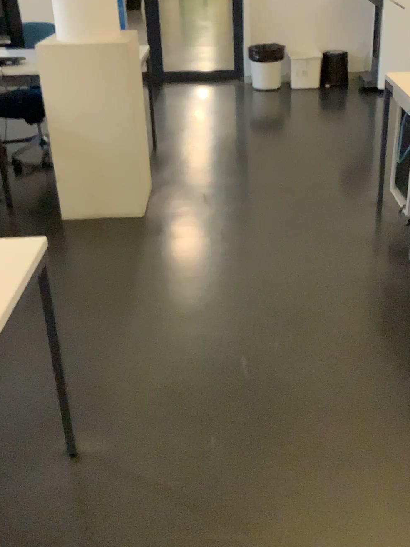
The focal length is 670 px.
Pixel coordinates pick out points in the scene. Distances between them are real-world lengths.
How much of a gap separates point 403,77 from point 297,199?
0.95m

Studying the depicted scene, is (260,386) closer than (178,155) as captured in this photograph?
Yes

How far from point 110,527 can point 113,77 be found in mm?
2337

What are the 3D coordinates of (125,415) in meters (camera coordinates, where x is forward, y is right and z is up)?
(2.27, -0.26, -0.47)

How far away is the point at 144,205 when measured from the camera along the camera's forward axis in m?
3.86

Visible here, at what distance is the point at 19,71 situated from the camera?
421 cm

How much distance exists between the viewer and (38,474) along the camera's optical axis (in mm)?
2047

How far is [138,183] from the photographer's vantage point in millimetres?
3724

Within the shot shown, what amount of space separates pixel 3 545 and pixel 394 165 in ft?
8.30

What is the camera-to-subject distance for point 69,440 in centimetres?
217

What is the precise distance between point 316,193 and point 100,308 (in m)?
1.69

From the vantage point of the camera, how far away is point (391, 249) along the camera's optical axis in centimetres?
326

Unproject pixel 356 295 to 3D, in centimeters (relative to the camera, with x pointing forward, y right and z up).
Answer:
(288, 65, -10)

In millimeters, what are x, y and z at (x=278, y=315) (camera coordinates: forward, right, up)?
(2778, 306, -171)

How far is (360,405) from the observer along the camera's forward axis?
7.35 feet

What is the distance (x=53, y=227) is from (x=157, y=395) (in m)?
1.64

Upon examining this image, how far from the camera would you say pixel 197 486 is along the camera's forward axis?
6.47ft

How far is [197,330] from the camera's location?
8.85 feet

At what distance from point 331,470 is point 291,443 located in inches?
6.5
